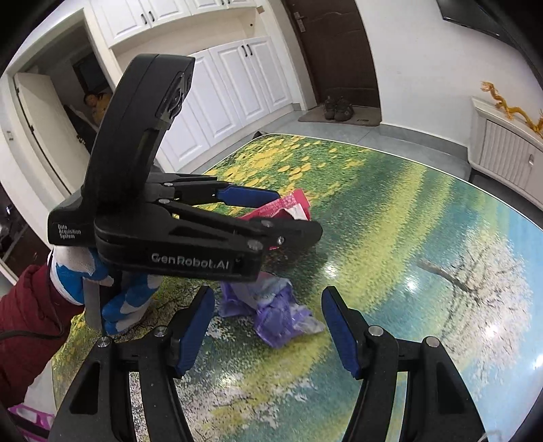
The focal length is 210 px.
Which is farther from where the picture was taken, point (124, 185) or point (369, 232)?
point (369, 232)

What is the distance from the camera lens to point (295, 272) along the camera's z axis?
0.151 metres

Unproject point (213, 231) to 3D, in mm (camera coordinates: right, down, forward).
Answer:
(-24, -3, 91)

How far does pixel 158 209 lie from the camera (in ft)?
0.302

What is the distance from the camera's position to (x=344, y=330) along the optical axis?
0.079 meters

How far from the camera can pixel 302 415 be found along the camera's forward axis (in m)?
0.083

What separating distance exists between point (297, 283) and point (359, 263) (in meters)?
0.046

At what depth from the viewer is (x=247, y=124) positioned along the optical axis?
1.705m

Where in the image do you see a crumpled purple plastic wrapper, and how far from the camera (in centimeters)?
[275, 313], 10.2 centimeters

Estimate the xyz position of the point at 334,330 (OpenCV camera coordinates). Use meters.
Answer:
(0.032, 0.045, 0.090)

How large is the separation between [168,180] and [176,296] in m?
0.101

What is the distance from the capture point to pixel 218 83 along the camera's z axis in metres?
1.343

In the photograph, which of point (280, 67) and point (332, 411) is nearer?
point (332, 411)

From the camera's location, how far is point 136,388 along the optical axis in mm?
115

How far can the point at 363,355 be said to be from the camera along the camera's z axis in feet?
0.210

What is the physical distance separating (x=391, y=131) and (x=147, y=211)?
1450mm

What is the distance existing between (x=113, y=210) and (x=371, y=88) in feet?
6.756

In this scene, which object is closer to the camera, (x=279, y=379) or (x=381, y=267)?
(x=279, y=379)

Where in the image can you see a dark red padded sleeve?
[27, 326]
